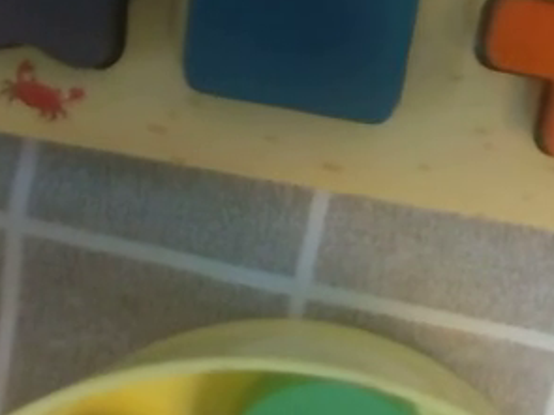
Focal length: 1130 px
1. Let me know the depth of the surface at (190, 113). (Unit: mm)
Approximately 184 mm.
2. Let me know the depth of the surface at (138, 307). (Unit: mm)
Approximately 198 mm.
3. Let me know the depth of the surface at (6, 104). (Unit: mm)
Approximately 187 mm.
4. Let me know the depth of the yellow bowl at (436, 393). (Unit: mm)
Approximately 155 mm.
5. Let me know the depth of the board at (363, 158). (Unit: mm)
Approximately 183 mm.
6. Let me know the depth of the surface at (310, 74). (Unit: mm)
Approximately 172 mm.
